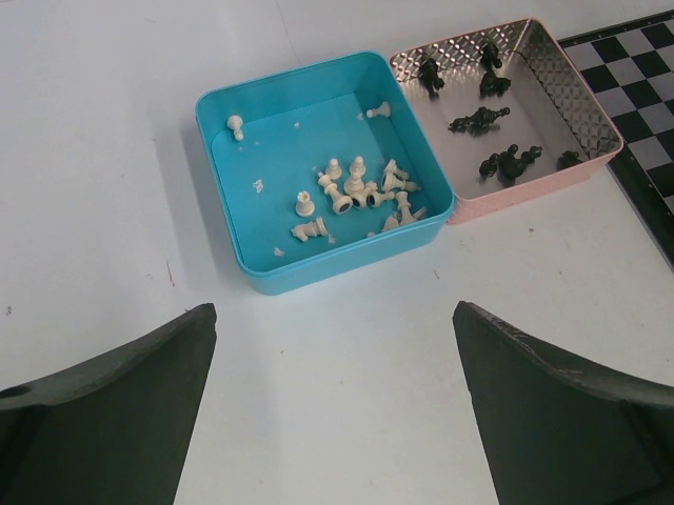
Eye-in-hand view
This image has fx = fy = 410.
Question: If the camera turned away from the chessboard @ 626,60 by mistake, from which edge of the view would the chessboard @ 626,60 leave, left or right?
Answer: right

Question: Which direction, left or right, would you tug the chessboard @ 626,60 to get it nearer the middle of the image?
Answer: left

